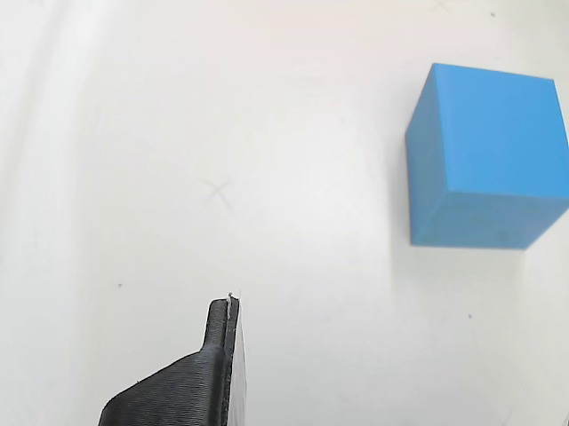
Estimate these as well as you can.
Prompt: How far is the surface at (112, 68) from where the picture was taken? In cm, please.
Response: 29.5 cm.

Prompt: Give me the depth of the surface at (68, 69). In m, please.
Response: Roughly 0.293 m.

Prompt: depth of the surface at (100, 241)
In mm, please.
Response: Roughly 257 mm from the viewpoint.

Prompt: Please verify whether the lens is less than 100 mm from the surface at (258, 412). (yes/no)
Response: No

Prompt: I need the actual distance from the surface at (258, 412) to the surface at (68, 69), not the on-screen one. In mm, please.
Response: 198 mm

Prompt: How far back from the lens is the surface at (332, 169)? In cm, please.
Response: The camera is 28.0 cm from the surface at (332, 169).

